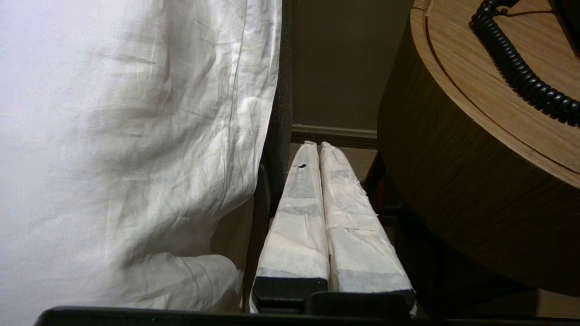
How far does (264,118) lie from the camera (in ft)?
0.86

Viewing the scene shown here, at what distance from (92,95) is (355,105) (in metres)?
0.71

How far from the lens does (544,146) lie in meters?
0.22

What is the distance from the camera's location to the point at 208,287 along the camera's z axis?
209mm

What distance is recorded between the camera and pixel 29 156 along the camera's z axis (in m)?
0.14

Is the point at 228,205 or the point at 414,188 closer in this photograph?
the point at 228,205

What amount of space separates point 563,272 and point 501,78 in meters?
0.18

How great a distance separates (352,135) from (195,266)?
2.426ft

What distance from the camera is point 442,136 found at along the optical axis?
0.26 m

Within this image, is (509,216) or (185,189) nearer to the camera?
(185,189)

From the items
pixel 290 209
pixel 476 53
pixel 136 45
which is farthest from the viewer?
pixel 476 53

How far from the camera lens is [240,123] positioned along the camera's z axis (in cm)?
24.8

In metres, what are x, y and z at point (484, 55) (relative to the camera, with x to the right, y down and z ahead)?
(0.176, -0.103, 0.274)

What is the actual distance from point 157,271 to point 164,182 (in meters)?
0.05

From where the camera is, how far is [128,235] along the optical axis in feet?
0.50

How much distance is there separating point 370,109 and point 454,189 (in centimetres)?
57.0

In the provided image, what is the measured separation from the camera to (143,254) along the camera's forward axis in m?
0.16

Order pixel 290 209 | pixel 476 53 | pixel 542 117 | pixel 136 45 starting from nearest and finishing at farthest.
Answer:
pixel 290 209
pixel 136 45
pixel 542 117
pixel 476 53

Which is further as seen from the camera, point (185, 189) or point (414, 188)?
point (414, 188)

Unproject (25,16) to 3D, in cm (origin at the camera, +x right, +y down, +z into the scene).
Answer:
(-14.3, -7.9, 15.5)

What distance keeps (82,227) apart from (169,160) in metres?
0.06

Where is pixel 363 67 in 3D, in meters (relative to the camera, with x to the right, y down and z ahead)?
(0.160, -0.228, 0.683)

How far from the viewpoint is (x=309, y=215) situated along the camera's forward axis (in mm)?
92
